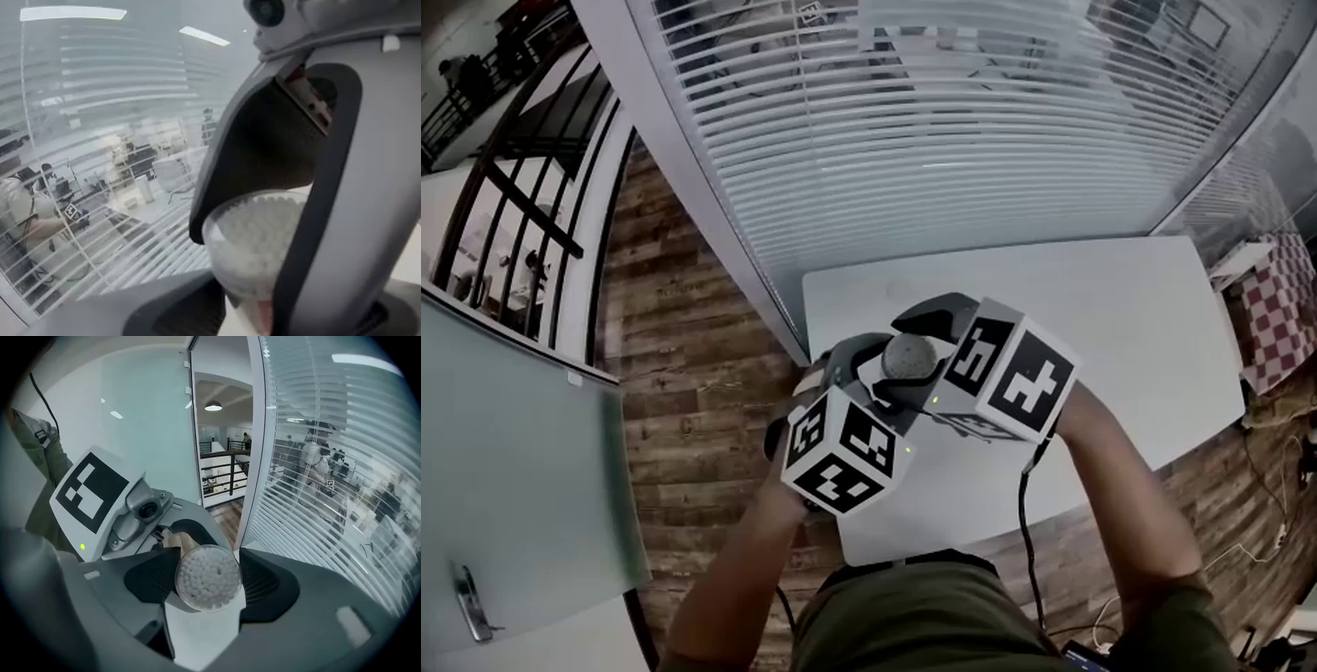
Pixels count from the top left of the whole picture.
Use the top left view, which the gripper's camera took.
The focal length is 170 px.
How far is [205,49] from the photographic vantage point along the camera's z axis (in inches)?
19.57

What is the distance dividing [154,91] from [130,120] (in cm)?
8.9

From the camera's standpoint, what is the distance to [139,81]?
1.217 ft

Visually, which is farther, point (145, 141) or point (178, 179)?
point (178, 179)

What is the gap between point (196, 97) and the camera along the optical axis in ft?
1.594

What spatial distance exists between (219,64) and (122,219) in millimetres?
520

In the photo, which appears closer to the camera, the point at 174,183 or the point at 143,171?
the point at 143,171

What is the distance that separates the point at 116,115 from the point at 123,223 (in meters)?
0.210

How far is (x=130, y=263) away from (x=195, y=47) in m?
0.570

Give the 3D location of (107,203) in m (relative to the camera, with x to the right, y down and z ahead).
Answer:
(-0.199, 0.062, 0.326)

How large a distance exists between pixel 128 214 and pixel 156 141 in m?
0.166

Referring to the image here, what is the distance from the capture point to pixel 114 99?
1.107 feet

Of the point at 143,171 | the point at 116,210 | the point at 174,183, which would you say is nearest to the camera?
the point at 116,210

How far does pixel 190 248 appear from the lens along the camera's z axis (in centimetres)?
44.8

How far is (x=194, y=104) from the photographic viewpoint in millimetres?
481

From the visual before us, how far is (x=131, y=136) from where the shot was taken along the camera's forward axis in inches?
14.42

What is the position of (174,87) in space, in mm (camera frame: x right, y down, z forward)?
(-95, -199, 436)

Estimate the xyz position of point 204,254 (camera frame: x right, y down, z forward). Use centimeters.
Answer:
(-2.7, 25.1, 47.9)

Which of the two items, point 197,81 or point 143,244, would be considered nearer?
point 143,244

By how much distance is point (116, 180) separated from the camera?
1.117ft

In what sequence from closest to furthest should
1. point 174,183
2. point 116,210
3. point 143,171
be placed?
1. point 116,210
2. point 143,171
3. point 174,183

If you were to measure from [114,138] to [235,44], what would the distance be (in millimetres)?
553

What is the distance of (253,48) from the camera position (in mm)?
679
